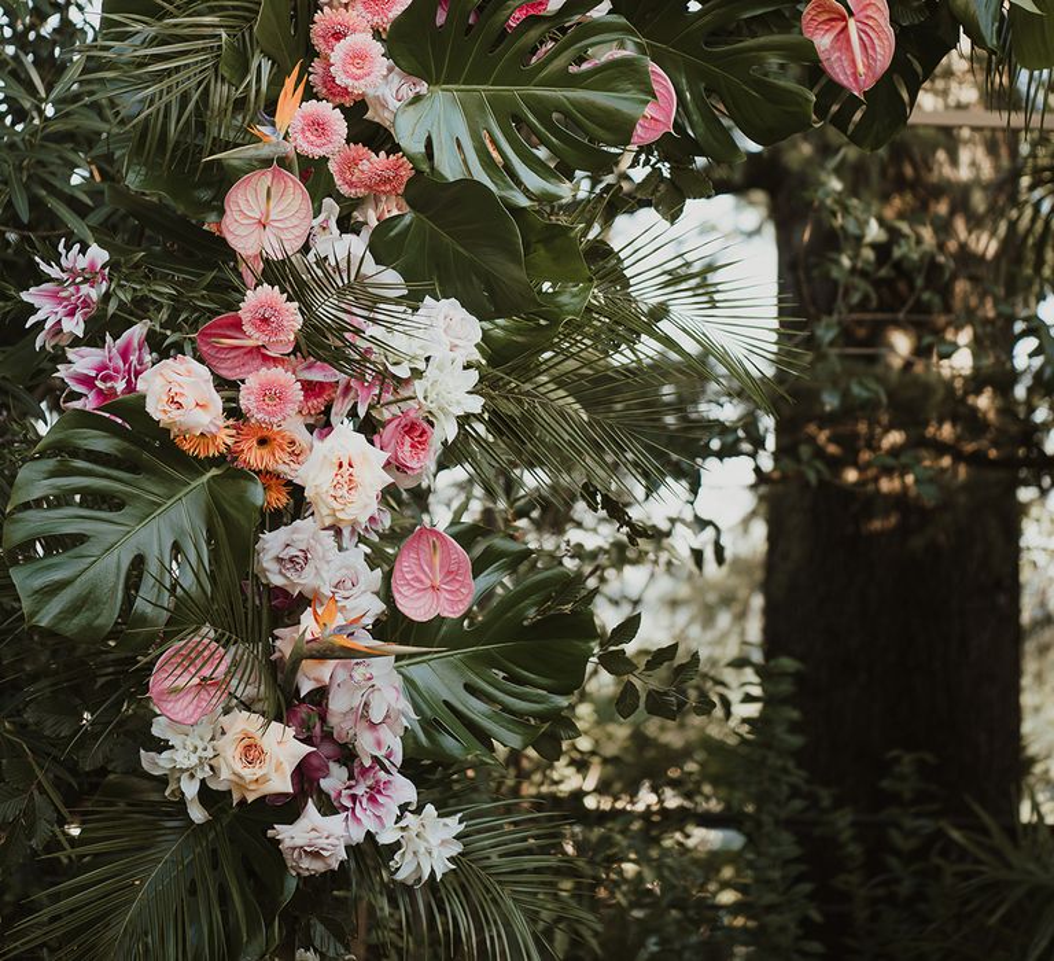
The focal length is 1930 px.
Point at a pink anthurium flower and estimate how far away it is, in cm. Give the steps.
Pixel: (432, 577)
Edges: (426, 527), (438, 614)
Span in the image = √((438 − 426)² + (614 − 527)²) = 88 px
Real span ≈ 10.2 cm
Depth = focal length × real span / span in the image = 1930 × 10.2 / 88 = 223.7 cm
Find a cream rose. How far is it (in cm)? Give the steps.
Pixel: (257, 755)
Edges: (220, 728), (291, 777)
Span in the image = √((291 − 220)² + (777 − 728)²) = 86 px
Real span ≈ 9.6 cm
Depth = focal length × real span / span in the image = 1930 × 9.6 / 86 = 215.4 cm
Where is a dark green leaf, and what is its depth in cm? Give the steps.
Pixel: (459, 246)
Edges: (405, 198), (537, 301)
Span in the image = √((537 − 405)² + (301 − 198)²) = 167 px
Real span ≈ 19.8 cm
Depth = focal length × real span / span in the image = 1930 × 19.8 / 167 = 228.8 cm
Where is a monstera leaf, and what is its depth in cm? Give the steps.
Pixel: (496, 656)
Edges: (435, 758), (551, 569)
Span in the image = √((551 − 435)² + (758 − 569)²) = 222 px
Real span ≈ 27.9 cm
Depth = focal length × real span / span in the image = 1930 × 27.9 / 222 = 242.6 cm
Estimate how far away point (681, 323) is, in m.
2.584
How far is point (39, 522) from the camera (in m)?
2.097
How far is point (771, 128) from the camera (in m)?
2.454
